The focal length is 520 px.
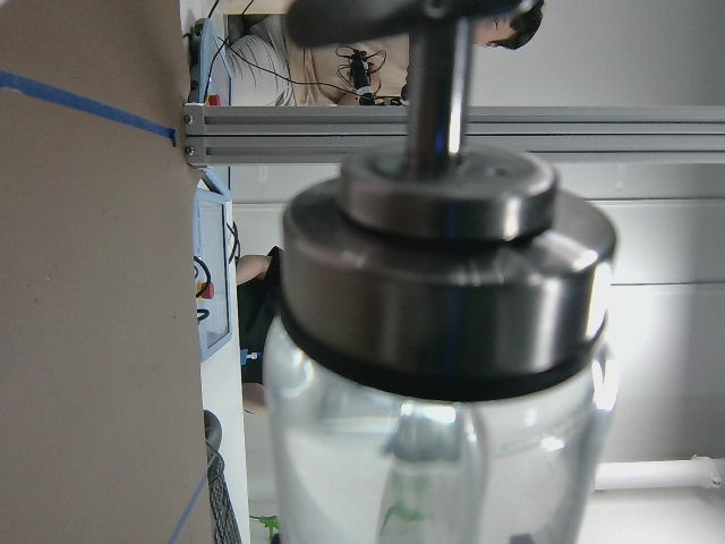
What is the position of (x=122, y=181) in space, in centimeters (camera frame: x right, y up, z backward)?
(-19.4, 7.1, -42.1)

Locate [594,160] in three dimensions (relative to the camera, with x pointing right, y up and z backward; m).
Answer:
(0.257, 0.123, -0.584)

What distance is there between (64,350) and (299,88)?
1405 millimetres

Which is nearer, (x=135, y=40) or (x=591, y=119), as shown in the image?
(x=135, y=40)

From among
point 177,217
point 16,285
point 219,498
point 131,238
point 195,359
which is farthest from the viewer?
point 219,498

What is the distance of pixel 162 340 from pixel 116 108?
21.7cm

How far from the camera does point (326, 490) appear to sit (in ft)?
0.826

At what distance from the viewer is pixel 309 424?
0.908ft

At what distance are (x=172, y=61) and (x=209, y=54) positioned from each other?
461 mm

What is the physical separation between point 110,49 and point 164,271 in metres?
0.206

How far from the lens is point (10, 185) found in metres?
0.280

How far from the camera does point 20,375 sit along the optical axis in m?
0.287

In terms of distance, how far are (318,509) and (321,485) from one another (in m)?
0.011

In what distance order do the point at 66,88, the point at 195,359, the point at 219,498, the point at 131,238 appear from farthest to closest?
1. the point at 219,498
2. the point at 195,359
3. the point at 131,238
4. the point at 66,88

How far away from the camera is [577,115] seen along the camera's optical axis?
577 mm

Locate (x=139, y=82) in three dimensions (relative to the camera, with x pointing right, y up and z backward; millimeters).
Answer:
(-195, 164, -457)

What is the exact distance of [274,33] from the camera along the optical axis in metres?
1.515

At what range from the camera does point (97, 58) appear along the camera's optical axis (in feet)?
1.254

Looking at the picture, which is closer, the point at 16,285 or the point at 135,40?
the point at 16,285

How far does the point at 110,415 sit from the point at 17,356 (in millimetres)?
126

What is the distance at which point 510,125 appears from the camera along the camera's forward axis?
0.572 metres

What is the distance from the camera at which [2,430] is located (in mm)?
271

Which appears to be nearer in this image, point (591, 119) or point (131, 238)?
point (131, 238)
